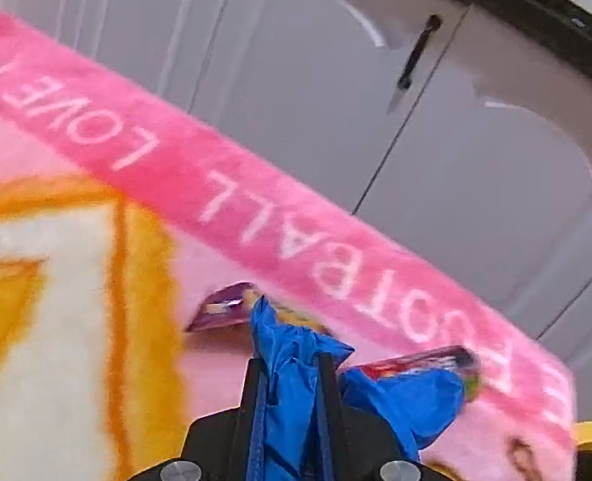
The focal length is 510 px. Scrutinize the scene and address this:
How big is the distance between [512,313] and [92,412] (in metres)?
0.770

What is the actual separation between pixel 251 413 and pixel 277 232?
230 millimetres

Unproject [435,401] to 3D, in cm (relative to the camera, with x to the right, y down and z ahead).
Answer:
(4.2, 4.8, 14.3)

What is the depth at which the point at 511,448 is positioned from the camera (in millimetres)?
258

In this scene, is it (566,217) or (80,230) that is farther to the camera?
(566,217)

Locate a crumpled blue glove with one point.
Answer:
(401, 401)

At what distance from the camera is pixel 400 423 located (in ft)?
0.414

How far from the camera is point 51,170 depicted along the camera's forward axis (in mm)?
284

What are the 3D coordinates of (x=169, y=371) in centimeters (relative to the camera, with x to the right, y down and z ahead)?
(-5.7, 5.9, 22.0)

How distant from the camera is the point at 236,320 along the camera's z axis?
0.227 meters

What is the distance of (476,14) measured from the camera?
25.61 inches

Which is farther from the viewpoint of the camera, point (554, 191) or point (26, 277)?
point (554, 191)

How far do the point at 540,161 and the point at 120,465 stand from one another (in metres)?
0.699

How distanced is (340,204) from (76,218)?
0.676m

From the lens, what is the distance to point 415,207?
0.834m

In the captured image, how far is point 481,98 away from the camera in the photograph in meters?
0.700

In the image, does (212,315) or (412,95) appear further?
(412,95)

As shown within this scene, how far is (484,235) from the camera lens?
0.787 m
